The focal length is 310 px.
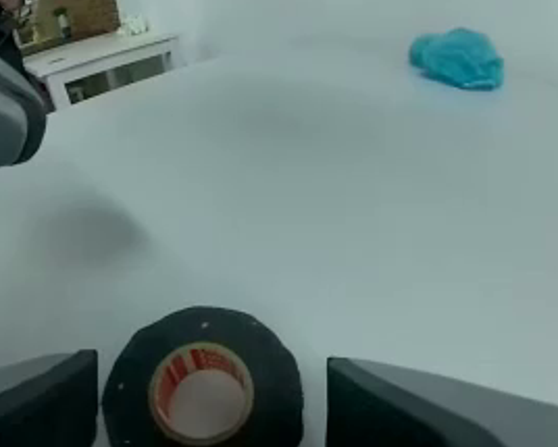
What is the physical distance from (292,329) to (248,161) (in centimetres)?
16.3

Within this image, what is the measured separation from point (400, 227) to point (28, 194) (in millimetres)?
309

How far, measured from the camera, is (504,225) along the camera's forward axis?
204 millimetres

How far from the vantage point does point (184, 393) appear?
11.8cm

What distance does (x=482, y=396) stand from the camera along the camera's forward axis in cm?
5.8

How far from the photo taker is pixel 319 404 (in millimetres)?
121

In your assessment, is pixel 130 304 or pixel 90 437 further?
pixel 130 304

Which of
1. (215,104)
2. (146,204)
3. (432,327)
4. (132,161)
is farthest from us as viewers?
(215,104)

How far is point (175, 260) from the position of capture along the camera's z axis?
0.18 meters

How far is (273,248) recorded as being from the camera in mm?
189

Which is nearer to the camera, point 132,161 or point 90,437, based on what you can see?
point 90,437

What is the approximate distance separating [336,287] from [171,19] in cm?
152.8

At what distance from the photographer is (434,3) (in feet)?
2.26

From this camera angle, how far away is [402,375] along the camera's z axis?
7.3 cm

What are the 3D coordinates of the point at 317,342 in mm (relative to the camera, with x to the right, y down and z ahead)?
(19, 55, 143)

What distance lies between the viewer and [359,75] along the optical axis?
478 mm

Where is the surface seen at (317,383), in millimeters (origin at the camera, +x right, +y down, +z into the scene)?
(18, 67, 128)

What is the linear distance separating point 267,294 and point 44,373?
0.383ft

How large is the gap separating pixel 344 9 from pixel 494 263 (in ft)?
3.10

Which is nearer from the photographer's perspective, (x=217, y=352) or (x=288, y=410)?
(x=288, y=410)

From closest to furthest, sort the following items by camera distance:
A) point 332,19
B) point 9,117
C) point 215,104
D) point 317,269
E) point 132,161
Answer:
point 9,117, point 317,269, point 132,161, point 215,104, point 332,19

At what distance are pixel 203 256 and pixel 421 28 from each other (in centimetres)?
88.8

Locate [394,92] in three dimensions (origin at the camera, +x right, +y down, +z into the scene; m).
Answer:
(0.163, -0.176, 0.412)
